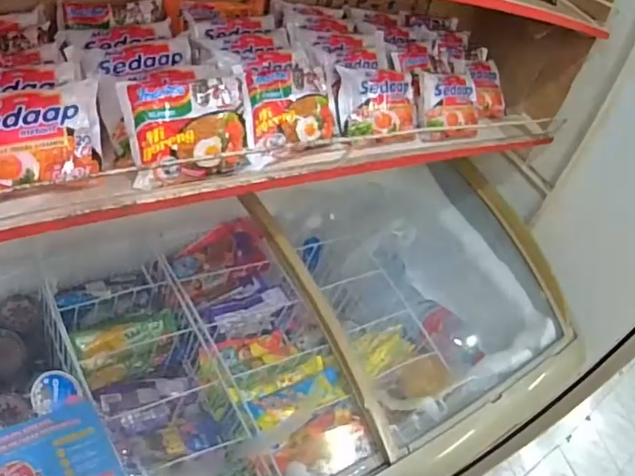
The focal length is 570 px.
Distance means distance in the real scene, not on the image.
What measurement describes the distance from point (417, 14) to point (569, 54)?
1.018 feet

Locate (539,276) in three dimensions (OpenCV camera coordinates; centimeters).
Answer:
(45.8, 6.9, 107.8)

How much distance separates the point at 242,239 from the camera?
104.4 cm

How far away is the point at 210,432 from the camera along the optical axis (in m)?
0.84

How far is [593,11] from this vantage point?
3.026 feet

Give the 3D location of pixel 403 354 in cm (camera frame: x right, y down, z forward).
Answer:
(17.0, 21.4, 105.2)

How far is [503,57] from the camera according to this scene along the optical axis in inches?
40.87

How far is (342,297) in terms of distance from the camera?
3.886 ft

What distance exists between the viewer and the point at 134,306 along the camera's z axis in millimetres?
945

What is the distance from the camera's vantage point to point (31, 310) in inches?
33.32

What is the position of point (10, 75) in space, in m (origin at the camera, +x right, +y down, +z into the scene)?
(-0.290, -0.167, 0.478)

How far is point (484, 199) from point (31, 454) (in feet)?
3.13

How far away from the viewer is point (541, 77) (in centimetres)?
105.0

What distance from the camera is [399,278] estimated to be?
45.68 inches
